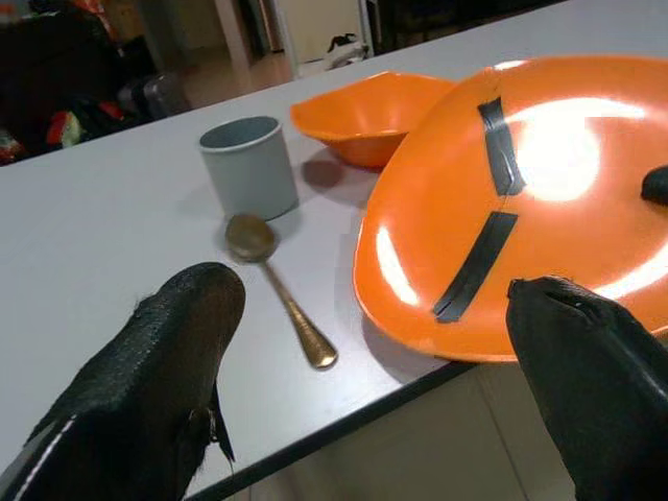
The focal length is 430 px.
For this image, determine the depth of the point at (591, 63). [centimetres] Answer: Depth: 27.9 centimetres.
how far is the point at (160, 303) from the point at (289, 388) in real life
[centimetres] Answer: My estimate is 19.0 centimetres.
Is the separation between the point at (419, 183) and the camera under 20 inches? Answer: yes
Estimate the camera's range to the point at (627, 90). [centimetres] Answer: Around 26.4 centimetres.
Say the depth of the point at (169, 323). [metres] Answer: Maybe 0.070 metres.
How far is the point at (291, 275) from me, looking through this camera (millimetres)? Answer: It's roughly 332 millimetres from the lens.
